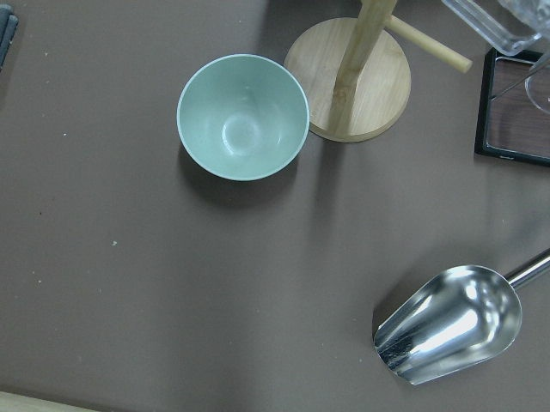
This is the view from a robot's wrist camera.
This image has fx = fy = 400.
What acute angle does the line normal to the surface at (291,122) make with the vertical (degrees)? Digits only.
55
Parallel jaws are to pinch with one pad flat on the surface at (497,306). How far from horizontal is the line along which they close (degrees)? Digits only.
53
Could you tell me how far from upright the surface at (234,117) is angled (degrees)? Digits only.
77
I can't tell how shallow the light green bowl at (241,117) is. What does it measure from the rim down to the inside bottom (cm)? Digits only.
5
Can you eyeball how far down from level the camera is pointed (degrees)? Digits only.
82
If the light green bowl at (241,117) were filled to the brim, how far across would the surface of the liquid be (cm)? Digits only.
13
